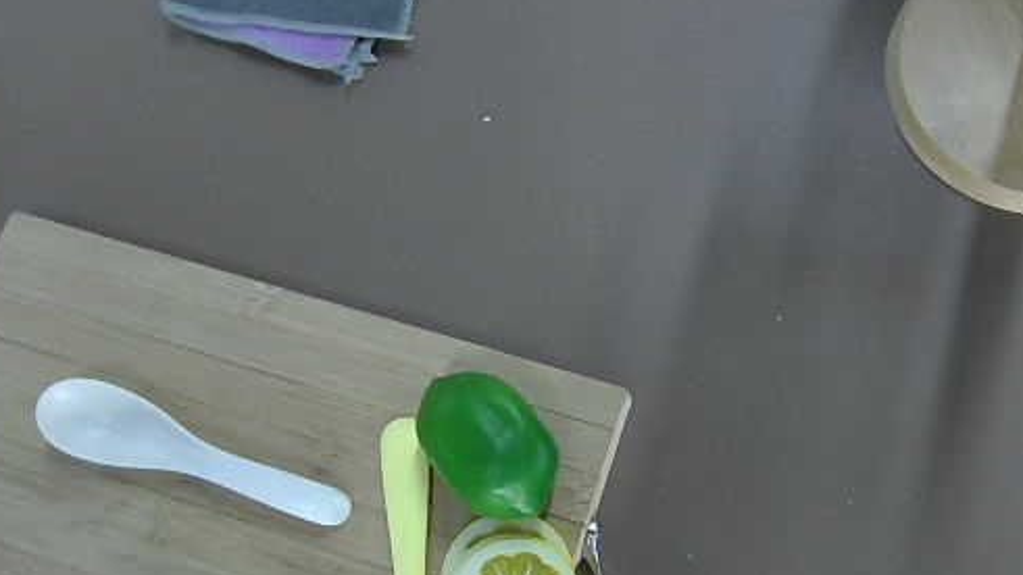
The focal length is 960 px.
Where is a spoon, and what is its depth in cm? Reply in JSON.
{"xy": [92, 419], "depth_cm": 44.1}
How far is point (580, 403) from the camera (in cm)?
44.3
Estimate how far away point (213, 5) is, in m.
0.516
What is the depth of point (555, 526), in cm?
42.9
